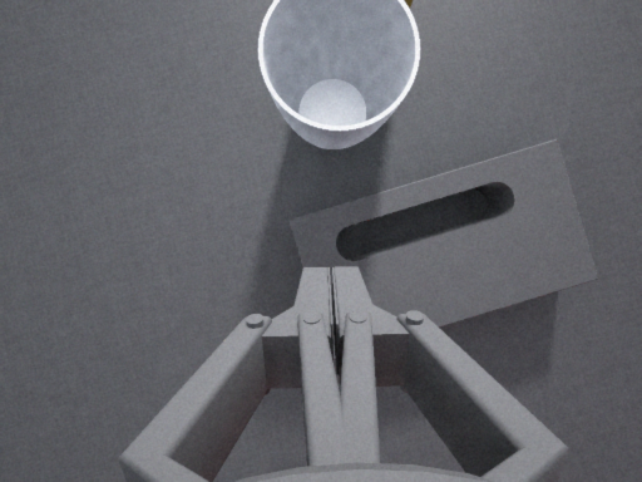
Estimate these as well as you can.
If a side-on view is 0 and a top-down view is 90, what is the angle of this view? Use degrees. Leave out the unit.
90
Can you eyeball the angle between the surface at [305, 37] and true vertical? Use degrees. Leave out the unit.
8
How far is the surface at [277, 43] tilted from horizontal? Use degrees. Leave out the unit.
86
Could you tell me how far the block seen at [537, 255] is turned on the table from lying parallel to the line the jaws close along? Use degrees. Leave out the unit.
16
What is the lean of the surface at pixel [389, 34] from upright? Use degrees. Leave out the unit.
4
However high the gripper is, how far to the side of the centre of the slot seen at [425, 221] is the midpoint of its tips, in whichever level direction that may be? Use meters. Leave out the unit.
0.047
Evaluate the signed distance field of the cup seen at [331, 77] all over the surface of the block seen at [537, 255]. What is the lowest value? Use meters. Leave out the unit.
0.022
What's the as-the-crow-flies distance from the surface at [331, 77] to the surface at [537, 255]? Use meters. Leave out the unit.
0.120
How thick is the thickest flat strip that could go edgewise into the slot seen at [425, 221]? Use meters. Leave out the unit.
0.015
